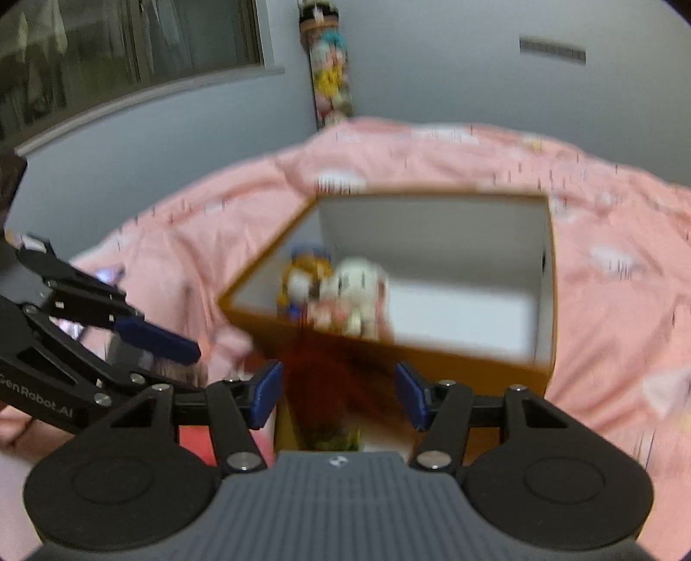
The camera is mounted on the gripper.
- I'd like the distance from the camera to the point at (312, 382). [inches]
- 9.5 in from the camera.
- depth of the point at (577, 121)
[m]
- Looks like 1.353 m.
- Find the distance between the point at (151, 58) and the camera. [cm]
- That's 111.8 cm.
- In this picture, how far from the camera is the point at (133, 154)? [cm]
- Close to 115.1 cm.
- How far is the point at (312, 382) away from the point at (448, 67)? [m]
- Somewhere around 2.144 m.
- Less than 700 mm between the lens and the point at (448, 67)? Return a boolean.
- false
